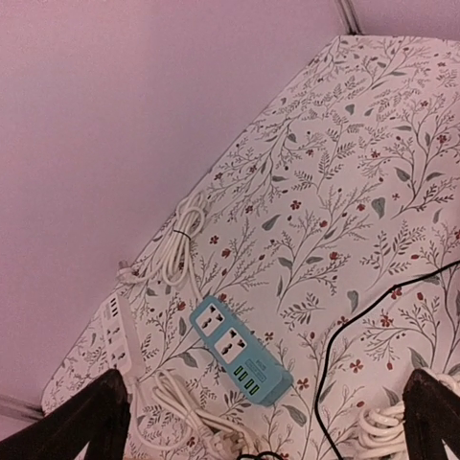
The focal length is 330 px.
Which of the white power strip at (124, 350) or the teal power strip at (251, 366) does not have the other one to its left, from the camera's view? The white power strip.
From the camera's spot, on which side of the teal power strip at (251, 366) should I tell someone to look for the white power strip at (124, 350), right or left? Left.
